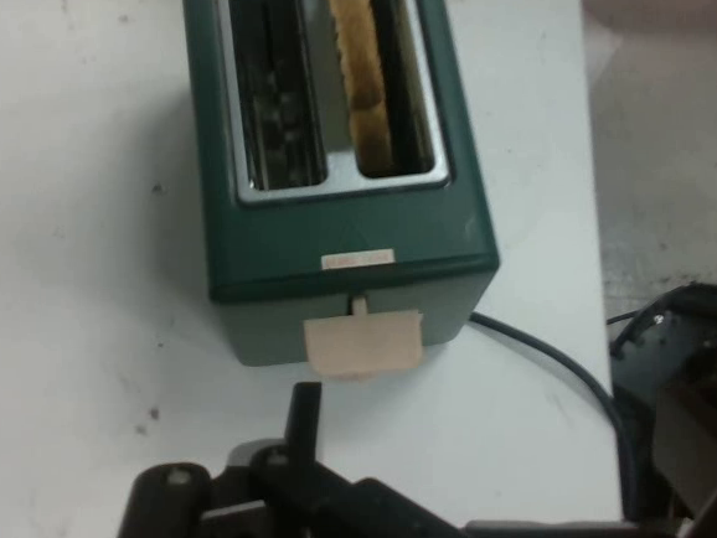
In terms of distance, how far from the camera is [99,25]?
1.737ft

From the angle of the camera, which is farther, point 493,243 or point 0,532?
point 0,532

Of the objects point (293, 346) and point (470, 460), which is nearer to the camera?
point (293, 346)

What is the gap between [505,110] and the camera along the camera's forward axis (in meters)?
0.53

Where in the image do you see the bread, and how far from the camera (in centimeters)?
(362, 72), 30.6 centimeters

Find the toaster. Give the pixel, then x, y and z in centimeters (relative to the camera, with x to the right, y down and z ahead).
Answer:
(346, 252), at (-0.5, -0.7, 31.8)

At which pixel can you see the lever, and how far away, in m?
(362,346), 0.320 m

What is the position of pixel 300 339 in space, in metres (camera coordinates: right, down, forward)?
(-0.030, 0.037, 0.391)

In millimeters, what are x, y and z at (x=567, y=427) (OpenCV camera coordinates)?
(127, 96, 458)

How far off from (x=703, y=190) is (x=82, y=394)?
1.04 m

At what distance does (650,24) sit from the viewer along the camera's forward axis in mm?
1288

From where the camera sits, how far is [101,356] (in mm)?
456

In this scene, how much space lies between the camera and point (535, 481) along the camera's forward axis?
0.45m

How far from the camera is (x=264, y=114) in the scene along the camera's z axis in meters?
0.41

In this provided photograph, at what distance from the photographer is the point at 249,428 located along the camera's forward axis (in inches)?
17.58

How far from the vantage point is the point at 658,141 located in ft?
3.98

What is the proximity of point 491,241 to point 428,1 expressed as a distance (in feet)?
0.42

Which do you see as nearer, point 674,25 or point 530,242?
point 530,242

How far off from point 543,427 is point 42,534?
0.968 feet

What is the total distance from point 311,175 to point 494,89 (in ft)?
0.69
